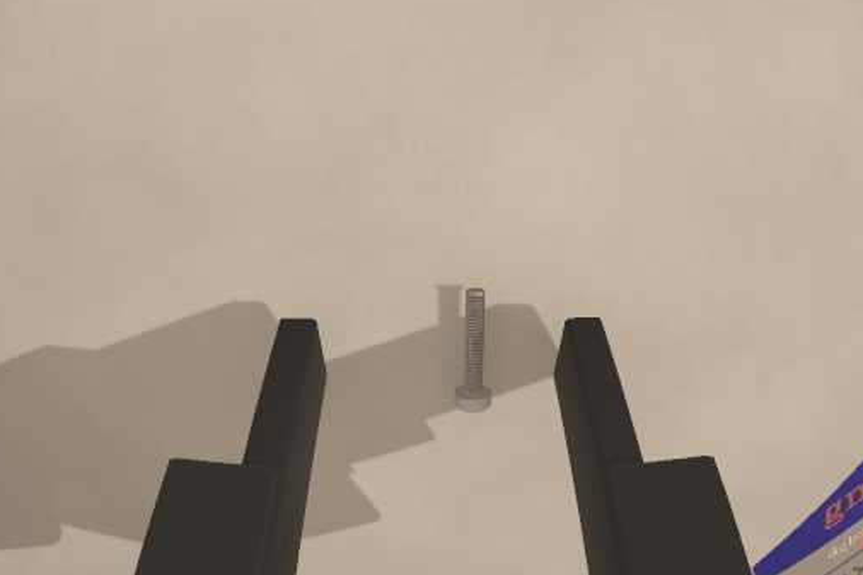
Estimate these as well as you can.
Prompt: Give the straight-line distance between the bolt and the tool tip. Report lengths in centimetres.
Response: roughly 0.7 cm

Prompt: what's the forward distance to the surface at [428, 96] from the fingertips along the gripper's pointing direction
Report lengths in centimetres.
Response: roughly 2.5 cm

